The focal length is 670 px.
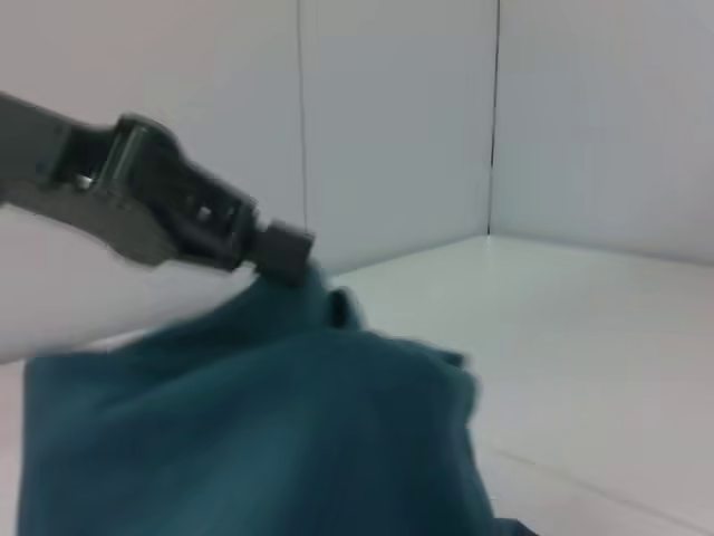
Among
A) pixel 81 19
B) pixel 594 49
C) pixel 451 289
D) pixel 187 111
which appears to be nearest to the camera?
pixel 81 19

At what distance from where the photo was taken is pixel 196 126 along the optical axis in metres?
0.744

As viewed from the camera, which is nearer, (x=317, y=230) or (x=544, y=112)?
(x=317, y=230)

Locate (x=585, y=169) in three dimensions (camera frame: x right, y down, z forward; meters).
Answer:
(0.329, -0.151, 1.010)

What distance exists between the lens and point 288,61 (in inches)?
31.98

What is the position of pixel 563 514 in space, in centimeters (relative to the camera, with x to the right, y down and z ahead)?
(11.2, 13.6, 38.2)

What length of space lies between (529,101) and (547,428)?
0.696 m

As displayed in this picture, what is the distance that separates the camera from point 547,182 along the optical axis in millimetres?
1058

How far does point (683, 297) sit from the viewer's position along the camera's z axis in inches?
31.21

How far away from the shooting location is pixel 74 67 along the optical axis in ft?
2.124

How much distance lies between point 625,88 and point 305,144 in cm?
45.7

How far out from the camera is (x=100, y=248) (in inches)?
27.33

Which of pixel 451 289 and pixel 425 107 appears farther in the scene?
pixel 425 107

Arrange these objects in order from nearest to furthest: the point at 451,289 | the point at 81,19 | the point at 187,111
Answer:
the point at 81,19 < the point at 187,111 < the point at 451,289

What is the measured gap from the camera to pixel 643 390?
1.784ft

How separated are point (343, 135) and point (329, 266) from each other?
0.571 feet

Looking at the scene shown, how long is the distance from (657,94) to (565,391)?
1.826 ft

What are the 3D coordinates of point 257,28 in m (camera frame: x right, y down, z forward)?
(-0.121, -0.276, 0.776)

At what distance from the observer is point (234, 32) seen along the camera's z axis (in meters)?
0.757

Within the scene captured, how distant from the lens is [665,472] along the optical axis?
0.423 metres

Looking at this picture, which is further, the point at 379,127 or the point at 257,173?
the point at 379,127

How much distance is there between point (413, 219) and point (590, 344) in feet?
1.379

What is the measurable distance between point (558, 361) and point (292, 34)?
491mm
